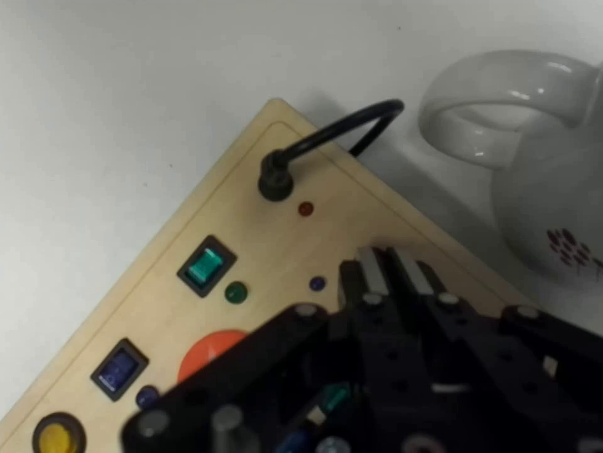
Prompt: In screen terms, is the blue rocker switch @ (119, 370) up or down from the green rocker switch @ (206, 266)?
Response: Down

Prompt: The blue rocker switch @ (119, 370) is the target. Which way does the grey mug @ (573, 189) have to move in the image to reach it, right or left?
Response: Left

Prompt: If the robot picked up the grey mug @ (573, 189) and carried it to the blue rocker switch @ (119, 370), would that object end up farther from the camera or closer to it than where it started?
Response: Farther

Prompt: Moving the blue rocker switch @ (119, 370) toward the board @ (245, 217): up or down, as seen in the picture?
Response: Up

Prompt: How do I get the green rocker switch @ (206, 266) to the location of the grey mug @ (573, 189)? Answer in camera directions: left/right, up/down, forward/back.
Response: 0.107 meters to the right, then 0.025 meters up, then 0.054 meters back

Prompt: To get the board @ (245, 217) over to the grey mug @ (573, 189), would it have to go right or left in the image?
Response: Right

